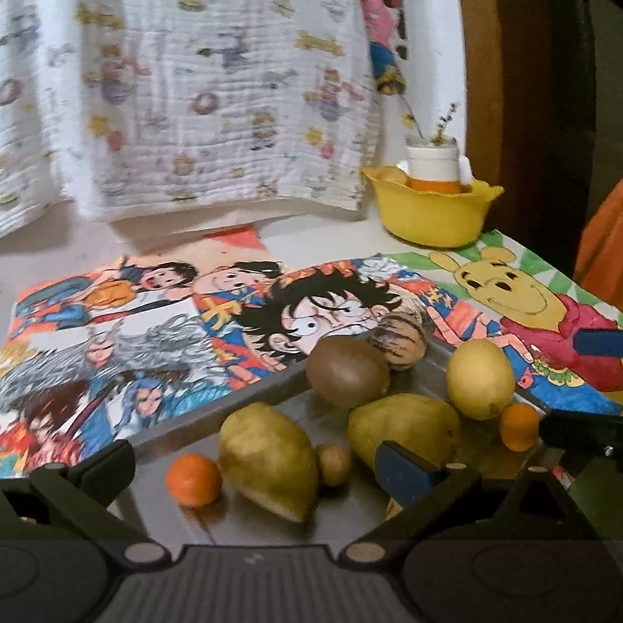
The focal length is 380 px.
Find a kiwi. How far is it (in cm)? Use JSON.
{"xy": [348, 372], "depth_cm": 25.9}
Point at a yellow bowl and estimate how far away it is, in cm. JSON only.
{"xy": [424, 219], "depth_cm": 47.0}
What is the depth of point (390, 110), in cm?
51.5
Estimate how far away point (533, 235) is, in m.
0.573
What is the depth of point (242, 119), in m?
0.449
